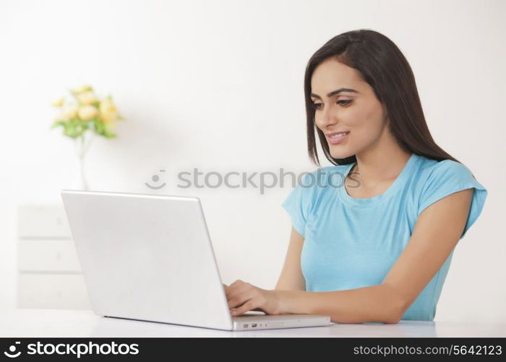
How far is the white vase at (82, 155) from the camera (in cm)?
613.8
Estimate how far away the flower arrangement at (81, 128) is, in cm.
591.4
